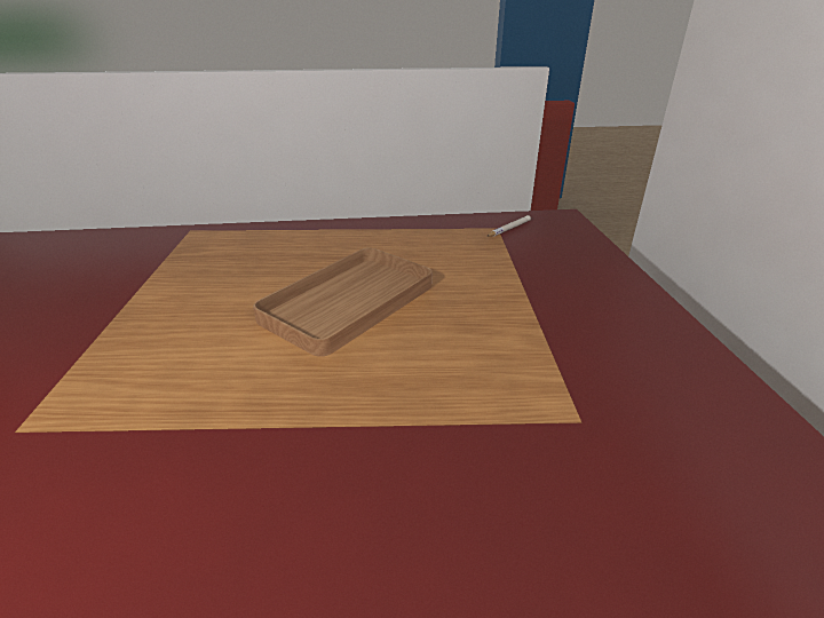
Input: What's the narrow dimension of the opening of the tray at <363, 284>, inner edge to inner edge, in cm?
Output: 10.9 cm
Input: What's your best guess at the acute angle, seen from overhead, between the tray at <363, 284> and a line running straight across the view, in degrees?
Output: 52°
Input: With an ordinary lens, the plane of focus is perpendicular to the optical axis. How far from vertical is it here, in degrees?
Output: 32°
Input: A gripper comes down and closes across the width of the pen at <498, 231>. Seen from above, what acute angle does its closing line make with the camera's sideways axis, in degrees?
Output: 46°
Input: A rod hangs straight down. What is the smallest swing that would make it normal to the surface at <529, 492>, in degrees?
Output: 0°
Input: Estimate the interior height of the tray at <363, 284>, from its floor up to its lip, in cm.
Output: 1.8 cm
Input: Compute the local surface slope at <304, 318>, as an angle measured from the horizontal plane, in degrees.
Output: 0°
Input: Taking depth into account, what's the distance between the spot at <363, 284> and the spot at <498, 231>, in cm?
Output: 24.5 cm
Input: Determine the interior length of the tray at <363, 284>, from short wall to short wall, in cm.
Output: 18.9 cm
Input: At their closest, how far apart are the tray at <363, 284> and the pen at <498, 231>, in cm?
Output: 15.9 cm
